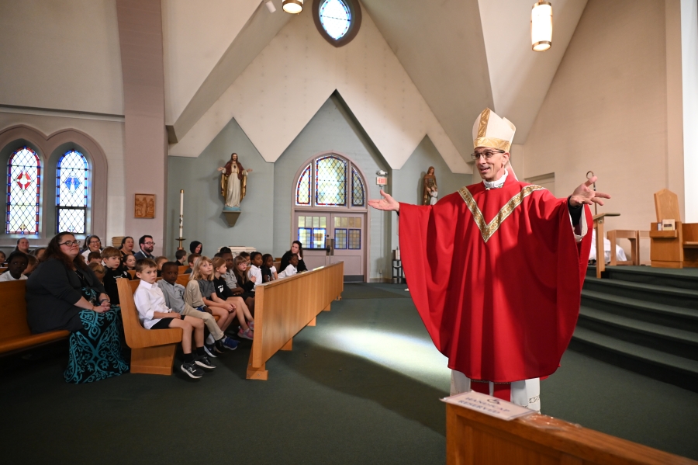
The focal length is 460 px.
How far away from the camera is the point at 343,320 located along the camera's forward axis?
21.6 ft

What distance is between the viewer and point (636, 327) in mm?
4508

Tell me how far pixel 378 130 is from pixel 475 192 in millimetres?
9886

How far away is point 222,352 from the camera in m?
4.58

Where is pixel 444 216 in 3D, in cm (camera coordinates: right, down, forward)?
(55, -9, 268)

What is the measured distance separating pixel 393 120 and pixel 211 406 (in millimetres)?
10352

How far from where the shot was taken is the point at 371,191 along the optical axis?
1250cm

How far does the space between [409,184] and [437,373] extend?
8.86 metres

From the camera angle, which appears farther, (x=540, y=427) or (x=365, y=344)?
(x=365, y=344)

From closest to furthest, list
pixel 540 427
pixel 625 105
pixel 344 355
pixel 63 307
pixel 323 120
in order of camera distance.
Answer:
pixel 540 427 < pixel 63 307 < pixel 344 355 < pixel 625 105 < pixel 323 120

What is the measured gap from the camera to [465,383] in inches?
99.8

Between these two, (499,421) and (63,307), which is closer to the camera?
(499,421)

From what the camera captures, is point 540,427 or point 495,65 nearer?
point 540,427

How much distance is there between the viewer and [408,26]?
11.1 metres

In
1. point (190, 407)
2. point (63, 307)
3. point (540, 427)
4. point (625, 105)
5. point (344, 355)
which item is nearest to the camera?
point (540, 427)

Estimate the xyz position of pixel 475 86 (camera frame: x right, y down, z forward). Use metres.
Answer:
(2.84, -3.28, 10.41)

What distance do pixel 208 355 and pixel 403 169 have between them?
29.7 ft

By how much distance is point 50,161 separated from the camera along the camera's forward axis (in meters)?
9.59

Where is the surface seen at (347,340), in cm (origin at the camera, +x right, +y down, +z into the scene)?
(-1, 124, 530)

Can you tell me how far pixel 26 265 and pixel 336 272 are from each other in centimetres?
476

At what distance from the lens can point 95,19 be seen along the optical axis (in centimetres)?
837

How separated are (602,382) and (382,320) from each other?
3265 mm

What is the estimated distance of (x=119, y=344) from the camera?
388 centimetres
